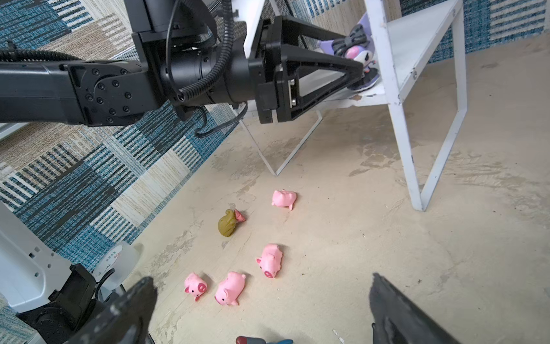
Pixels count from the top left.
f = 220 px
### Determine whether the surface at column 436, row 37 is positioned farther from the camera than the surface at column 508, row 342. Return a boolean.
True

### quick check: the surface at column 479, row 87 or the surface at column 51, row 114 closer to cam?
The surface at column 51, row 114

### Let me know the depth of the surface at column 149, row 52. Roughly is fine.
Roughly 0.21 metres

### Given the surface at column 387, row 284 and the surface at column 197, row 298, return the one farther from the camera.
The surface at column 197, row 298

